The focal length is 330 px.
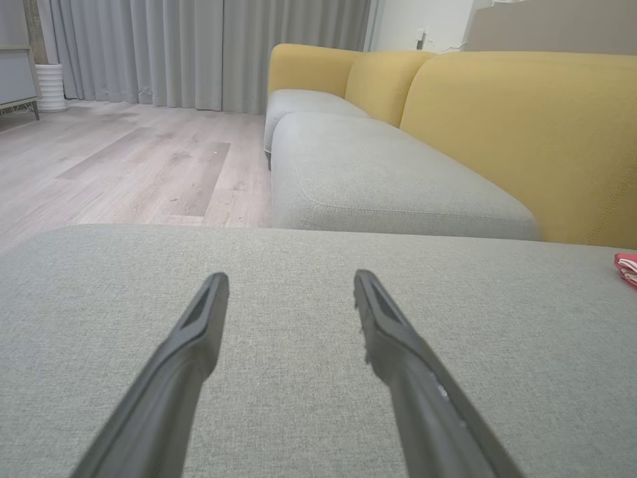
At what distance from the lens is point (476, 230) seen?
70.8 cm

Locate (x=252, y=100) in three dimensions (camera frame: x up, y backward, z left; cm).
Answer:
(152.5, -356.6, 72.9)

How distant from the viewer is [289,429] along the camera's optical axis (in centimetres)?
19.3

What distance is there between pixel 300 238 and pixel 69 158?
1856 millimetres

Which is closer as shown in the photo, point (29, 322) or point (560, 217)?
point (29, 322)

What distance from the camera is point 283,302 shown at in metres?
0.29

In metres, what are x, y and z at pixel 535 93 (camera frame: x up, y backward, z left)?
(0.368, -0.866, -0.550)

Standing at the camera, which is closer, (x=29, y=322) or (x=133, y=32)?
(x=29, y=322)

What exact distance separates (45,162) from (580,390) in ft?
7.07

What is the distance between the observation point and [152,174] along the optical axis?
1.60 meters

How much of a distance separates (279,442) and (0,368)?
20.4 centimetres

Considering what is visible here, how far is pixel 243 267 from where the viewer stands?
34.0 cm

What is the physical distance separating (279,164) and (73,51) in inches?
137.25

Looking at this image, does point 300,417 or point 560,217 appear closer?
point 300,417

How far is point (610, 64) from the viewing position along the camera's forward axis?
722 millimetres

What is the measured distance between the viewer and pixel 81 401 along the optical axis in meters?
0.18

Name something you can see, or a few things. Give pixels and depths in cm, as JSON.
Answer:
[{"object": "mustard fabric backrest", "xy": [561, 133], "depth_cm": 77.8}]

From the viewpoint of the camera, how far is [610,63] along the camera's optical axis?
72.6 centimetres
